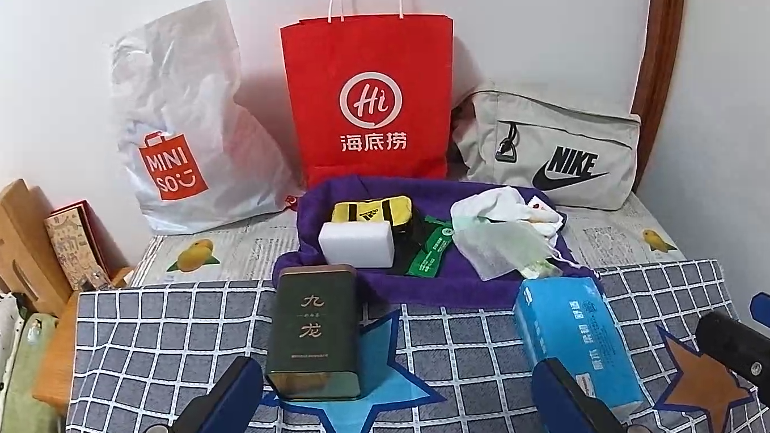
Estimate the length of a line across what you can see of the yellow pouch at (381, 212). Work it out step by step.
Actual size ≈ 10.7 cm
Endpoints: (332, 212), (412, 212)
Size in the image = 412 − 332 = 80 px
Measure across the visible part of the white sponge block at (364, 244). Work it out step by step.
Actual size ≈ 8.4 cm
Endpoints: (320, 246), (393, 244)
Size in the image = √((393 − 320)² + (246 − 244)²) = 73 px
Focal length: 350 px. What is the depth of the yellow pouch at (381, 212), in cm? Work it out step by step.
Distance from the camera = focal length × actual size ÷ size in the image = 350 × 10.7 ÷ 80 = 46.8 cm
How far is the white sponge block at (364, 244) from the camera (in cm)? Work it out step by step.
Distance from the camera = focal length × actual size ÷ size in the image = 350 × 8.4 ÷ 73 = 40.3 cm
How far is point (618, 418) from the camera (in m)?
0.258
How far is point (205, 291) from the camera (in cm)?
37.2
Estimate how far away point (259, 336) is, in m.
0.343
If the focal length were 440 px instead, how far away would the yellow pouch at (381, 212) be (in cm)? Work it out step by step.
Distance from the camera = focal length × actual size ÷ size in the image = 440 × 10.7 ÷ 80 = 58.9 cm
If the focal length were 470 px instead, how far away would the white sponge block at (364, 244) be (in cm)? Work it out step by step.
Distance from the camera = focal length × actual size ÷ size in the image = 470 × 8.4 ÷ 73 = 54.1 cm
